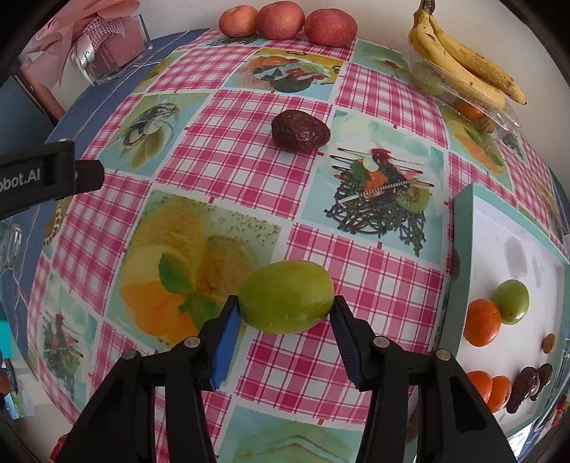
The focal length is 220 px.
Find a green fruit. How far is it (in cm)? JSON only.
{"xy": [288, 296], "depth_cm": 10.0}
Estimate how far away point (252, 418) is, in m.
0.112
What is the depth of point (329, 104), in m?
0.175
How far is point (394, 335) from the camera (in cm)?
12.6
